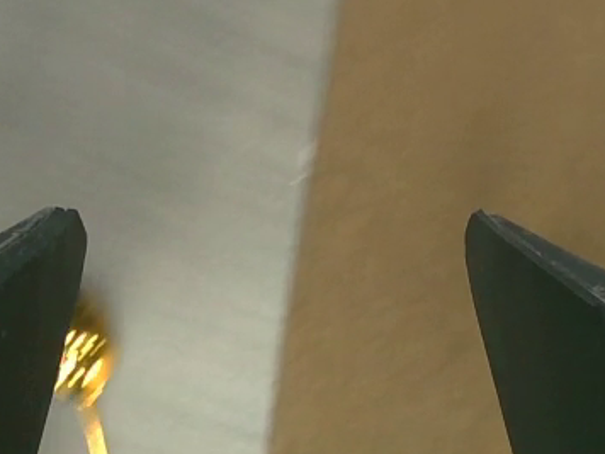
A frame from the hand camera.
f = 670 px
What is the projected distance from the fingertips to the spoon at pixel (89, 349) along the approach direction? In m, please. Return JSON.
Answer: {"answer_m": 0.066}
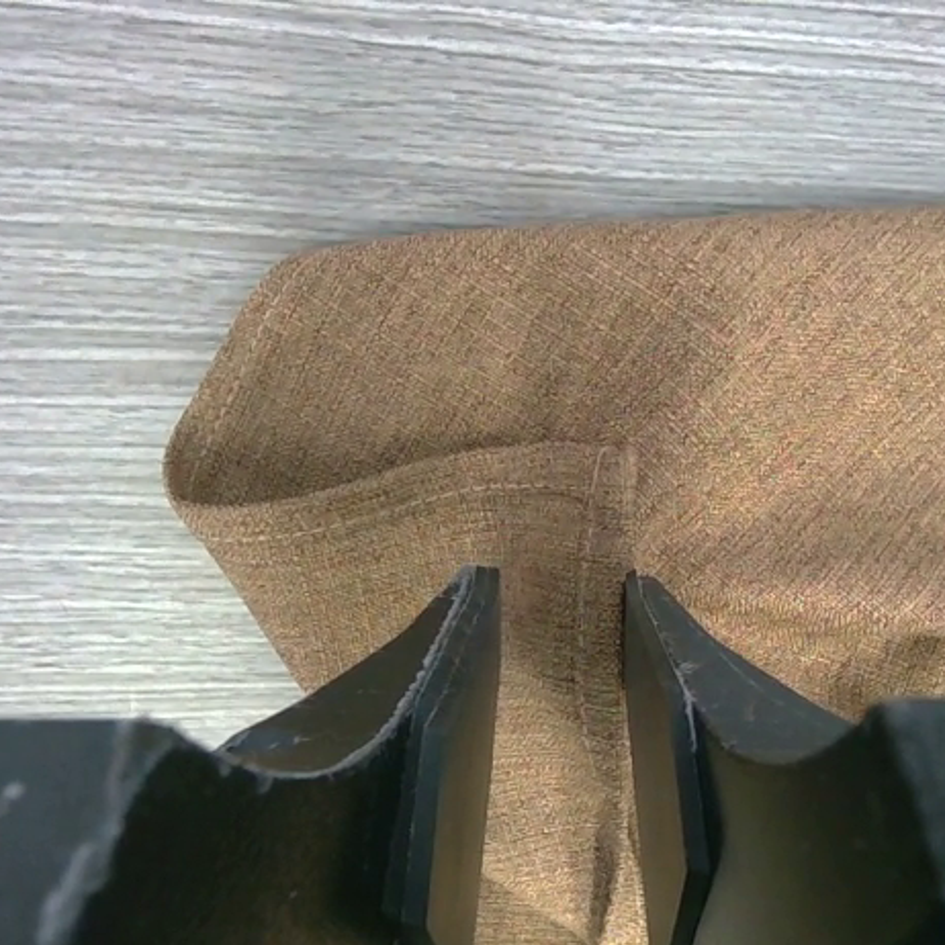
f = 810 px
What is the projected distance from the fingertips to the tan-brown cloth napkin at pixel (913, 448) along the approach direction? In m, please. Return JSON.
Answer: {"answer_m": 0.044}
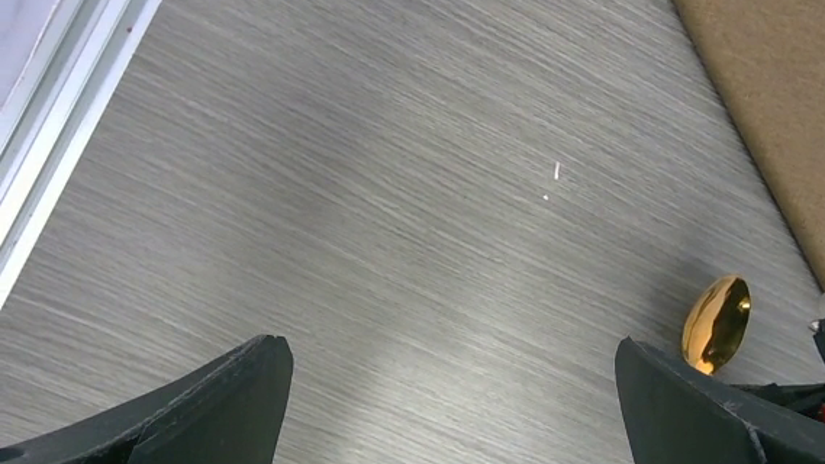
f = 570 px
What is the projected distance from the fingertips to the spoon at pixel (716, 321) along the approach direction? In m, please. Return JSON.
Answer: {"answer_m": 0.113}
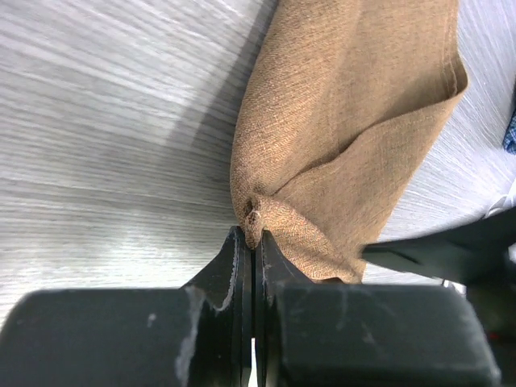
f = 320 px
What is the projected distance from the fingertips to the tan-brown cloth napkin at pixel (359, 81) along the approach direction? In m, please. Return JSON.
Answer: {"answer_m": 0.114}
